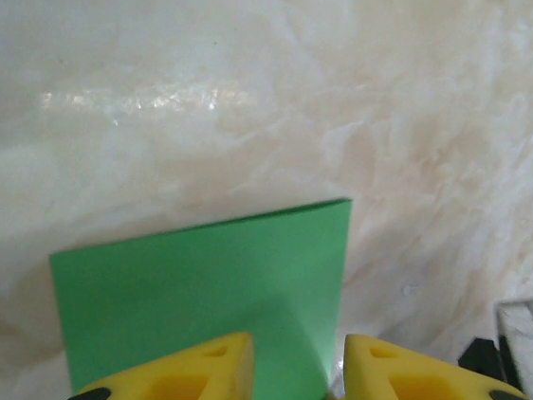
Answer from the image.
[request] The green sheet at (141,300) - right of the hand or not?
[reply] No
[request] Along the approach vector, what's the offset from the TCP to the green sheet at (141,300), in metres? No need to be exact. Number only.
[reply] 0.01
